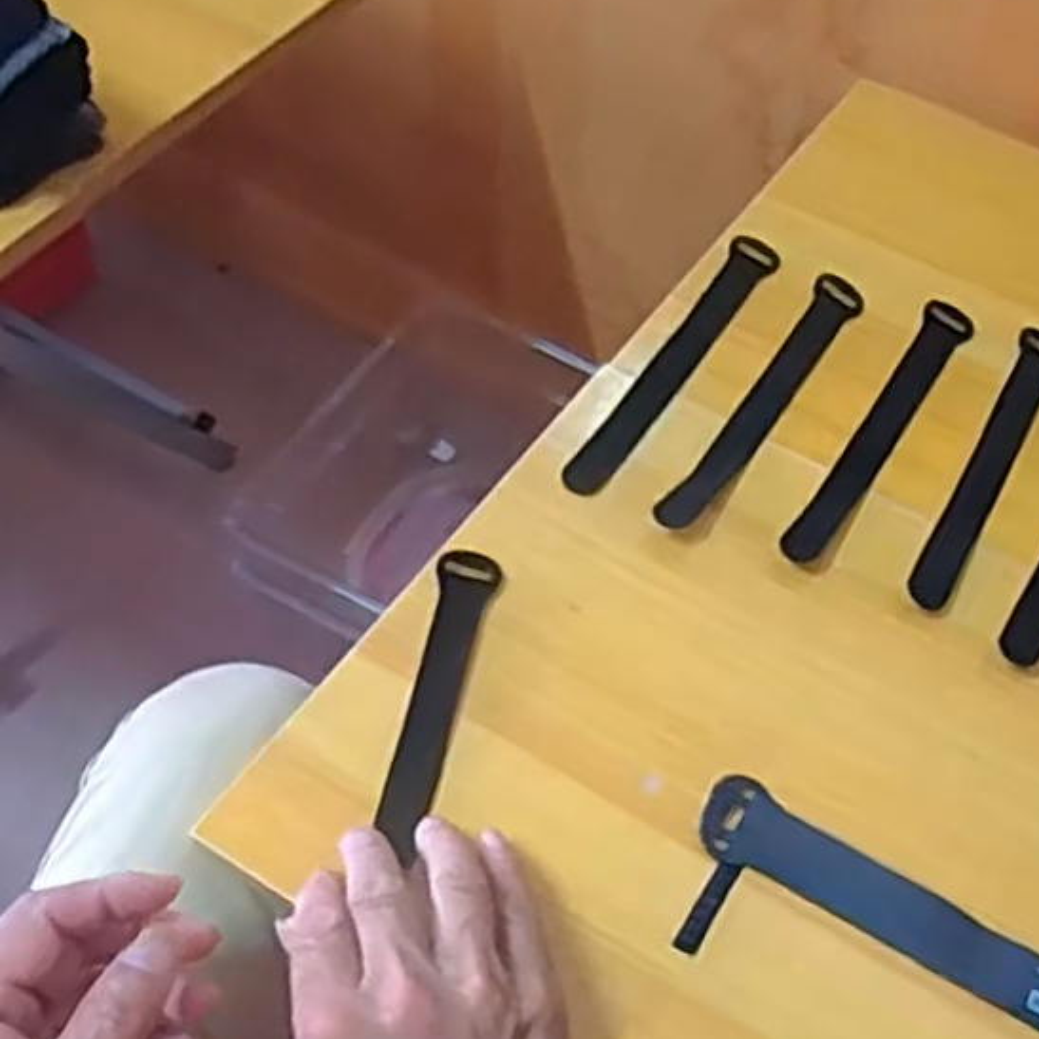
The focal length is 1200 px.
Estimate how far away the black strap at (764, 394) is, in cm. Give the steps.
Opposite edges: (847, 282), (672, 530)
True span ≈ 14.7 cm
Apparent span = sqrt((847 - 672)^2 + (530 - 282)^2) = 304 px
Distance = focal length * true span / apparent span = 1200 * 14.7 / 304 = 58.0 cm
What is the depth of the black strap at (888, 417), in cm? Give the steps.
Opposite edges: (956, 309), (789, 560)
True span ≈ 14.3 cm
Apparent span = sqrt((956 - 789)^2 + (560 - 309)^2) = 301 px
Distance = focal length * true span / apparent span = 1200 * 14.3 / 301 = 57.0 cm
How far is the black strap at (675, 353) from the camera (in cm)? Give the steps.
Opposite edges: (763, 243), (576, 494)
True span ≈ 15.4 cm
Apparent span = sqrt((763 - 576)^2 + (494 - 243)^2) = 313 px
Distance = focal length * true span / apparent span = 1200 * 15.4 / 313 = 59.0 cm
